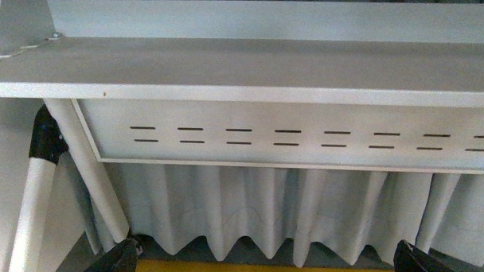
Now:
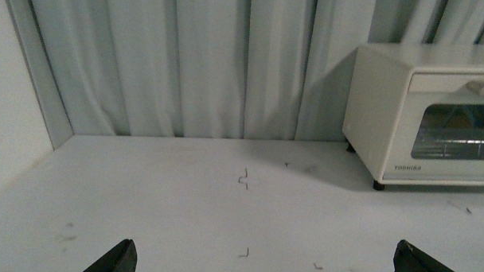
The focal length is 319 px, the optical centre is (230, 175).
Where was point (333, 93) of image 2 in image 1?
hidden
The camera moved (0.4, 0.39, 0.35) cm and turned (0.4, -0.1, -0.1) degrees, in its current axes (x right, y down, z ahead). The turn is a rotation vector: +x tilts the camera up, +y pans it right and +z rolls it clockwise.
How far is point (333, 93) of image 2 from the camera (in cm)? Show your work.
In image 1: hidden, so can't triangulate
Estimated depth ~ 63.5 cm
